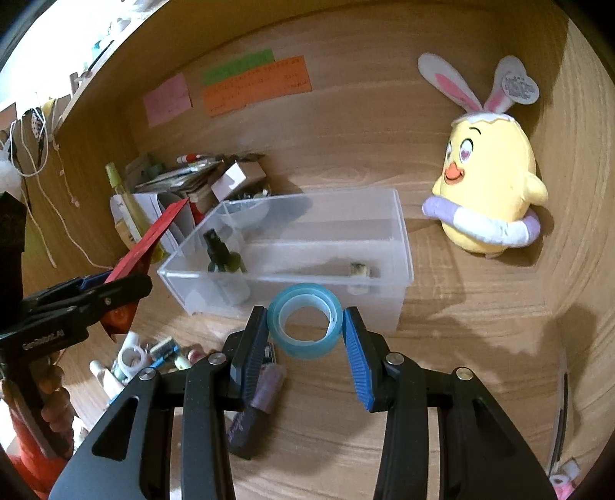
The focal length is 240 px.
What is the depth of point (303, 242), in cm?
35.6
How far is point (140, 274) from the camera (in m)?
0.142
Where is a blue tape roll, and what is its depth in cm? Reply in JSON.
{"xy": [295, 297], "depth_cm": 12.8}
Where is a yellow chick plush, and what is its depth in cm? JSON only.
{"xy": [485, 190], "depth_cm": 18.5}
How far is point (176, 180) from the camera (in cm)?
33.5
